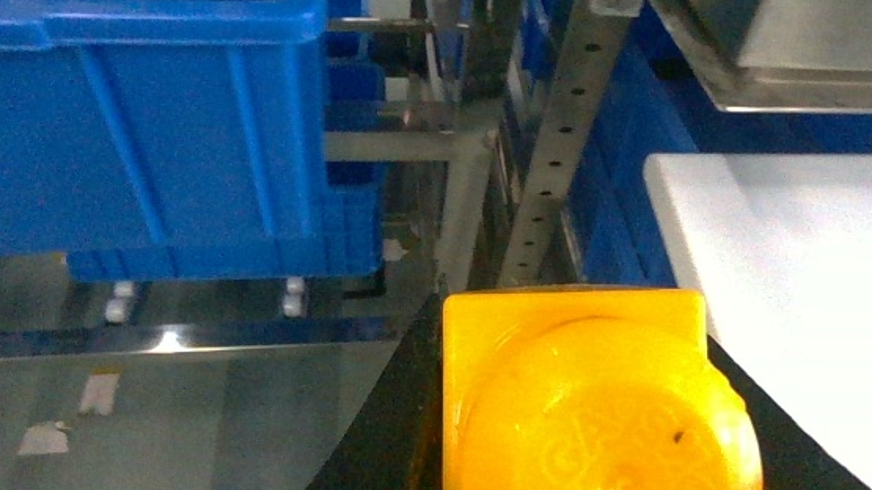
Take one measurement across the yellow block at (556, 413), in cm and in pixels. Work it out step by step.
Actual size ~ 3.1 cm
Edge pixels: (442, 413), (747, 413)
Size in the image = 747 - 442 = 305 px
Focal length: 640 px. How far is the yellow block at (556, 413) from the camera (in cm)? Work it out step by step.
Distance = focal length * actual size / size in the image = 640 * 3.1 / 305 = 6.5 cm
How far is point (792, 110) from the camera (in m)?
0.392
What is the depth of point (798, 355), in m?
0.377
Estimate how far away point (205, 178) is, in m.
0.341
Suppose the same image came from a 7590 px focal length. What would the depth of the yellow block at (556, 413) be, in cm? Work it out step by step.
Distance = focal length * actual size / size in the image = 7590 * 3.1 / 305 = 77.1 cm
